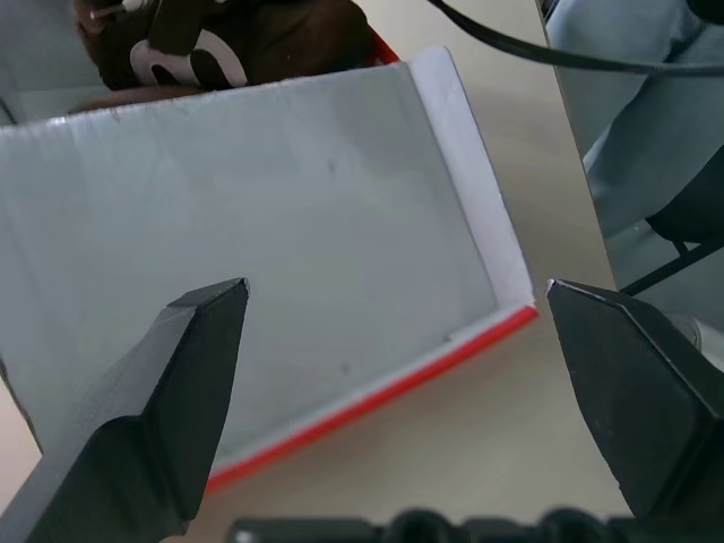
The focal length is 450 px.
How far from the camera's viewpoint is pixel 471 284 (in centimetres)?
24.2

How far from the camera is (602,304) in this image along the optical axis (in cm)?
8.3

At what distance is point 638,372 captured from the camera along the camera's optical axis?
0.072 metres

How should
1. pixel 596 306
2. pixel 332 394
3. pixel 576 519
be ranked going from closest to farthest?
pixel 576 519, pixel 596 306, pixel 332 394

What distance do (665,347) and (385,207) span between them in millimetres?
172

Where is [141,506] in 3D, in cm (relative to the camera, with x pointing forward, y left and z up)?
(6.4, 3.2, -3.4)

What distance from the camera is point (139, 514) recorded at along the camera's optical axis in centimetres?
6.4

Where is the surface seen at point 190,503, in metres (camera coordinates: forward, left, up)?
(0.071, 0.028, -0.037)

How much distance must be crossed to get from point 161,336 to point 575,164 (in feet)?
1.012

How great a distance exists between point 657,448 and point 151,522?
0.078 m

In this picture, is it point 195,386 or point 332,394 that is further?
point 332,394

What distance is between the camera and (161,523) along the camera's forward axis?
6.9 cm

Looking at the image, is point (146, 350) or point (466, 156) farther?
point (466, 156)

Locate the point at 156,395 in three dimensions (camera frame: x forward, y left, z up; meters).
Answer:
(0.062, 0.029, -0.017)

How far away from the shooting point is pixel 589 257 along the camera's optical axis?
0.864ft

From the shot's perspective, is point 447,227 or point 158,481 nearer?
point 158,481

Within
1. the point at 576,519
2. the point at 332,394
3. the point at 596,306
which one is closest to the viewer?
the point at 576,519

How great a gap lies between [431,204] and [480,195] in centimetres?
2.6

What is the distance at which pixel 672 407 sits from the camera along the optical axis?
2.55 inches

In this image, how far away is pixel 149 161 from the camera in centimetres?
18.8

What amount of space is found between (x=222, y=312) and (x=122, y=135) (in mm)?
141

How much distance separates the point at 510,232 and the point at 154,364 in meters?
0.194

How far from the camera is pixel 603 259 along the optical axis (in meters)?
0.264
